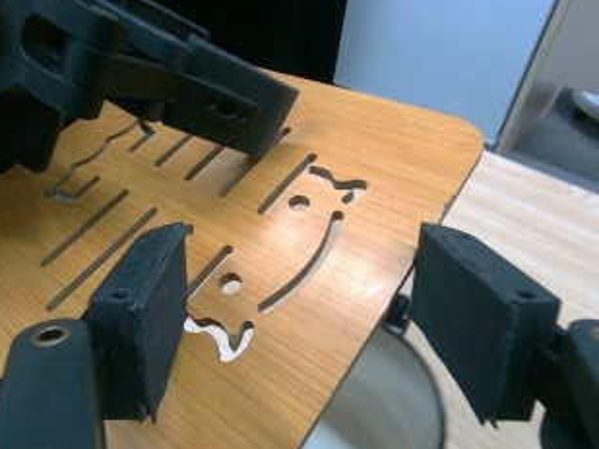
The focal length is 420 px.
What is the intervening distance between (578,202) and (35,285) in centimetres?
49.9

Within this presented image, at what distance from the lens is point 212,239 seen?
10.3cm

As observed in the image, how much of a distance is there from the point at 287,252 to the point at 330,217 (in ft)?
0.046

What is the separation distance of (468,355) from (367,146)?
6.3 centimetres

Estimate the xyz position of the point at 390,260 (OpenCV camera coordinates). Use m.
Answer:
(0.020, 0.008, 0.094)

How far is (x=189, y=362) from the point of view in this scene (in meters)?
0.085

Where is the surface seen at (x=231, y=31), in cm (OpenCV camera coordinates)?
(-24.3, -68.6, 148.0)

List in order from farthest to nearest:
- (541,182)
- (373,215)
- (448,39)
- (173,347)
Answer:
(448,39) → (541,182) → (373,215) → (173,347)

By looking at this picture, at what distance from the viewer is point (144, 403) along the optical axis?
0.066 metres

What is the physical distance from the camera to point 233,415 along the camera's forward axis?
0.079 m

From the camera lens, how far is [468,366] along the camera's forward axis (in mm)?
78

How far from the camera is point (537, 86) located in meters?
1.471

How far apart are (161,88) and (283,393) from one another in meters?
0.072

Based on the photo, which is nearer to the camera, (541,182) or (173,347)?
(173,347)

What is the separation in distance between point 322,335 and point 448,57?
1.629 meters

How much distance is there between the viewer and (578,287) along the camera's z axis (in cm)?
36.4

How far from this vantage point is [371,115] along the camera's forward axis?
0.130m

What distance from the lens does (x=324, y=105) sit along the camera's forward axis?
0.456 feet

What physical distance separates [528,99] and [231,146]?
1600 millimetres

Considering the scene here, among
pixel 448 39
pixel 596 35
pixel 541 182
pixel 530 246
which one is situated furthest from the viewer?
pixel 448 39

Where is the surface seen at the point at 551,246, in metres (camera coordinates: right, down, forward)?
(0.227, 0.020, 0.400)

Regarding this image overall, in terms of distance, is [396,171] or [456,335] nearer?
[456,335]

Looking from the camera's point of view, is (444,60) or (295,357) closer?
(295,357)
